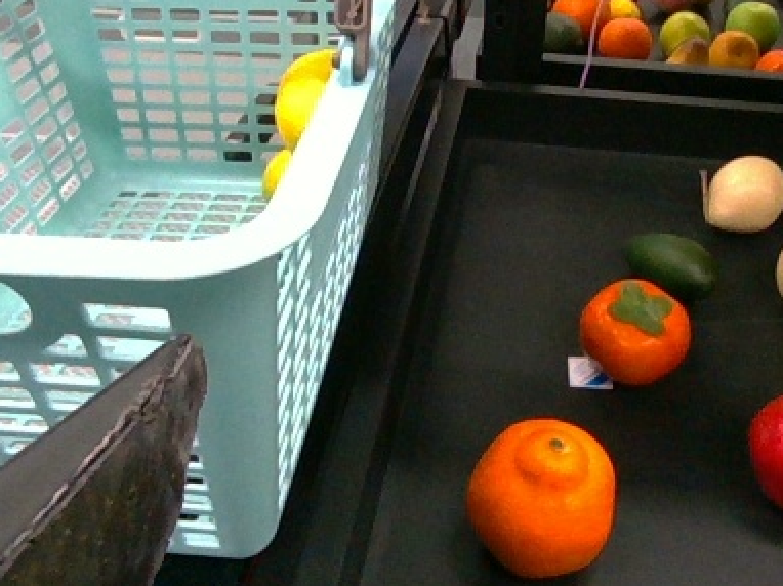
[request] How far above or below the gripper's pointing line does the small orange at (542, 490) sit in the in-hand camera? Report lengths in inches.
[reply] down 12.6
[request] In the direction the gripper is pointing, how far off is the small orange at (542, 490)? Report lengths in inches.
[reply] 9.9
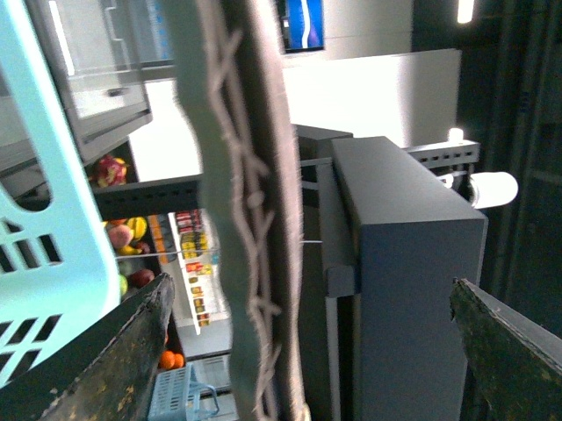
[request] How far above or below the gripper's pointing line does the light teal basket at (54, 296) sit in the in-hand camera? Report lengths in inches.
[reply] down 3.8
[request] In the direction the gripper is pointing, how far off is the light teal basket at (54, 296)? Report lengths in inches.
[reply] 3.9
